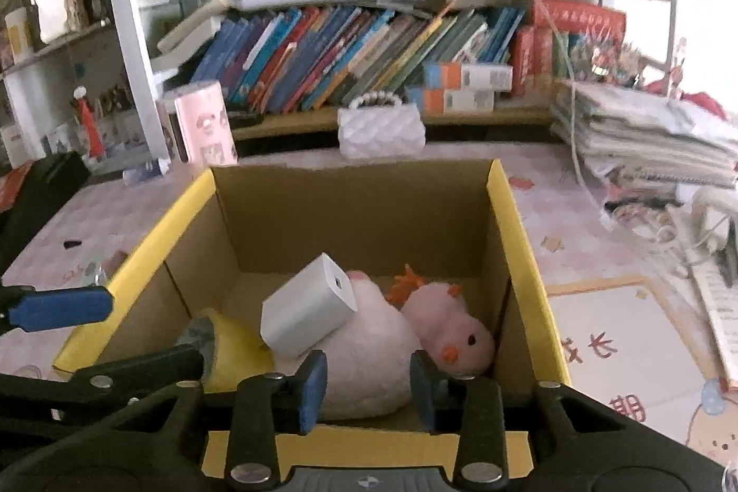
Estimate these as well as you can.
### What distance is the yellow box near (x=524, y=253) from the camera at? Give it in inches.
7.7 in

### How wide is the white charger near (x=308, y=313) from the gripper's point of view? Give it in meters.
0.059 m

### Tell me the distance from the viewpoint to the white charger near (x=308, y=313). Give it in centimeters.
20.5 cm

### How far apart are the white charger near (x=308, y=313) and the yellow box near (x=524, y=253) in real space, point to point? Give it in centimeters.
11.9 cm

